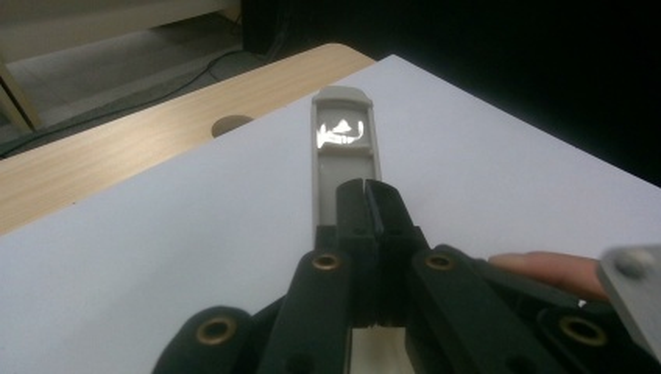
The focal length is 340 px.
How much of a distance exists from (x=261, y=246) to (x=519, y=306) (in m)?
0.189

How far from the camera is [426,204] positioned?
284mm

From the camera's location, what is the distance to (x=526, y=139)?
367 millimetres

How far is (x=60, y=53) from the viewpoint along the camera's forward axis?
5.149ft

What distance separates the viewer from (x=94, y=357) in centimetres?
18.0

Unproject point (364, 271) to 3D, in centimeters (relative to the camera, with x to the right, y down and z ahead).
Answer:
(0.8, 2.1, 8.6)

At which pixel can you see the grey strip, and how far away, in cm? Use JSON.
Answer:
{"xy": [343, 148], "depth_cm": 18.1}

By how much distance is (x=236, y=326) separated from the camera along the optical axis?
0.062m

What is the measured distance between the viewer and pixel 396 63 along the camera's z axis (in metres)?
0.450

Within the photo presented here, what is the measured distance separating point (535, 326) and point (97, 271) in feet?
0.783

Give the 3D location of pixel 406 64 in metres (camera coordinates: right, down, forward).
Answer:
(0.100, -0.163, 0.449)

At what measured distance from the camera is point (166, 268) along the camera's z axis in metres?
0.218

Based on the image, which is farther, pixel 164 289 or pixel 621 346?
pixel 164 289

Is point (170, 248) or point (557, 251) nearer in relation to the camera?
point (170, 248)

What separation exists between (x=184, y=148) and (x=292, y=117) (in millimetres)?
108

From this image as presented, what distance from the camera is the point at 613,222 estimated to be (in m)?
0.297

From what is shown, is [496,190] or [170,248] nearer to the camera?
[170,248]

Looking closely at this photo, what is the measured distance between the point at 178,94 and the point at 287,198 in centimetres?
144.6
